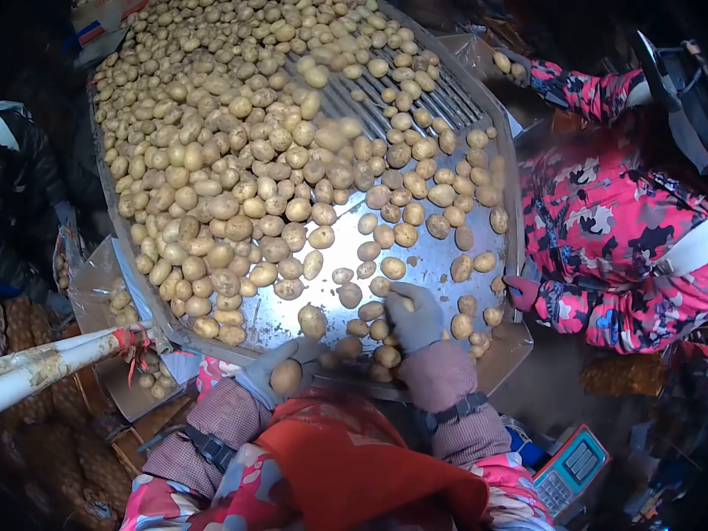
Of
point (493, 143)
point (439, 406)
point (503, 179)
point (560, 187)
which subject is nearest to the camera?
point (439, 406)

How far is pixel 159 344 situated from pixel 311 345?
0.304m

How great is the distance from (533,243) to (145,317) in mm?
928

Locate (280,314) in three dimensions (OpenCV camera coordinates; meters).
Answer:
(-0.146, 0.097, 0.524)

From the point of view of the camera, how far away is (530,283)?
1.596 feet

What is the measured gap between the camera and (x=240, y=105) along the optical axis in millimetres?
468

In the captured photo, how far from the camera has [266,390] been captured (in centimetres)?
38.0

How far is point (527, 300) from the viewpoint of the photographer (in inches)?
19.37

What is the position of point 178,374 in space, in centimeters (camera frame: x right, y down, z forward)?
(-37.7, 23.5, 46.1)

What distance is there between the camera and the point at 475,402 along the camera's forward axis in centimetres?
35.0

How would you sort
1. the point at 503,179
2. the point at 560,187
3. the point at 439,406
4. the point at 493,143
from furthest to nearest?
the point at 493,143 > the point at 503,179 > the point at 560,187 > the point at 439,406

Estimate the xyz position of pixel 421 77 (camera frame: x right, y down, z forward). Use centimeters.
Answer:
(18.5, -51.0, 59.2)

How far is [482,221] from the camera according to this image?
596 mm

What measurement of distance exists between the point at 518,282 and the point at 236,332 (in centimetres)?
59.1

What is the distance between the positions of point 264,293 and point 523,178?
726 mm

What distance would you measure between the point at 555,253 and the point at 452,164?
0.331m

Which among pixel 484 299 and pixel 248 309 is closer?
pixel 248 309

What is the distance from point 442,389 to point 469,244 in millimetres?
339

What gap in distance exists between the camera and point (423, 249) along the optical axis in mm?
584

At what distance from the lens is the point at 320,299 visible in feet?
1.767

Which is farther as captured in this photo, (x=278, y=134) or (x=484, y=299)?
(x=484, y=299)

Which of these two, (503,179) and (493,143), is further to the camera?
(493,143)

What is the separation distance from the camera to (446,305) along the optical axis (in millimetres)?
573
